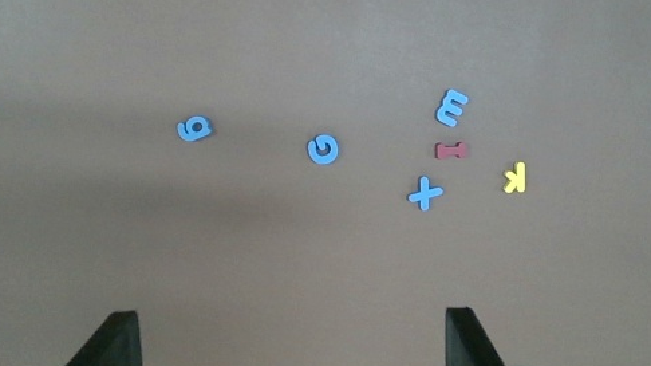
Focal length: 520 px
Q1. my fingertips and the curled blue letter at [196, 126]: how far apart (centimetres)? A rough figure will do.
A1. I'd put it at 42 centimetres.

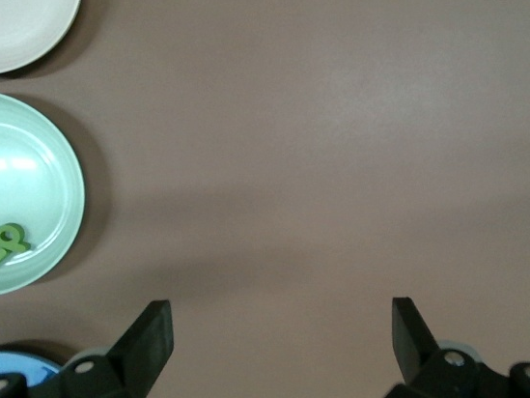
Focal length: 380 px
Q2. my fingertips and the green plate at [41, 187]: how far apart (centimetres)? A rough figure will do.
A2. I'd put it at 34 centimetres.

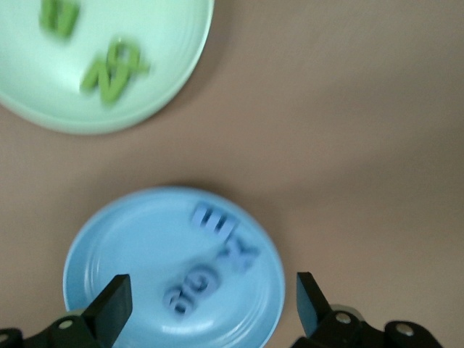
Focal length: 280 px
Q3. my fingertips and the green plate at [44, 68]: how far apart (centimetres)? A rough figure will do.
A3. I'd put it at 22 centimetres.

